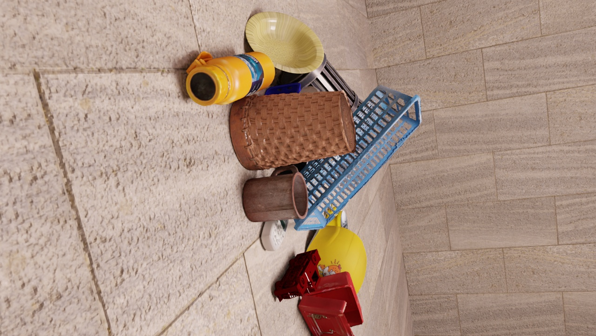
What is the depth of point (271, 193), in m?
0.792
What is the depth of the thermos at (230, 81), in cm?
75.2
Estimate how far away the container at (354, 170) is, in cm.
96.4
